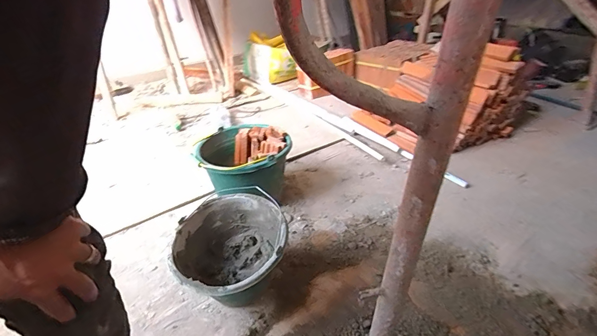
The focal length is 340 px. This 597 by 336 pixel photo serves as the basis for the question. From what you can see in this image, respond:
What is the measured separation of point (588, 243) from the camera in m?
1.038

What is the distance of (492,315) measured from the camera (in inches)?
32.05

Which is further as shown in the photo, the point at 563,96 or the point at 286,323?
the point at 563,96

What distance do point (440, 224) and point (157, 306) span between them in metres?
0.885

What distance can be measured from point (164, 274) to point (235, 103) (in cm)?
137.2

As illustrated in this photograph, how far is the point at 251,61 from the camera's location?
2.456 meters

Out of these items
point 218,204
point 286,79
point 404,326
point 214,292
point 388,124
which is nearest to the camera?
point 214,292

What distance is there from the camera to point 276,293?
34.42 inches

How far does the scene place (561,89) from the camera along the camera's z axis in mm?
2292

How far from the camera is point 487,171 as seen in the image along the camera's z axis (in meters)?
1.386

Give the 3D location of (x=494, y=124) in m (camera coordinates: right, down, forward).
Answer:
(0.972, -0.214, 1.693)

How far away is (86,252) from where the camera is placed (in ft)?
1.221

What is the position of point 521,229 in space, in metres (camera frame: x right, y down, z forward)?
(0.704, 0.194, 1.075)

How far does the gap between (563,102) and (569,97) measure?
0.095 meters

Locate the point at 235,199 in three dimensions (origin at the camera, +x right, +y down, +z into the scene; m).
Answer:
(-0.166, 0.084, 0.899)

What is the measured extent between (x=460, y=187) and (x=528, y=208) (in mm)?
223

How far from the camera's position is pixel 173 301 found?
2.842 feet

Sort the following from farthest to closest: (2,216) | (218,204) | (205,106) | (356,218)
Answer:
(205,106)
(356,218)
(218,204)
(2,216)

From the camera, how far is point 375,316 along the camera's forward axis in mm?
609

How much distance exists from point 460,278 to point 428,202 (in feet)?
1.907

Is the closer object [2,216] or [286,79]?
[2,216]

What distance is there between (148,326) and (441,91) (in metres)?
0.821

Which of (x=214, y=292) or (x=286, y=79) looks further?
(x=286, y=79)
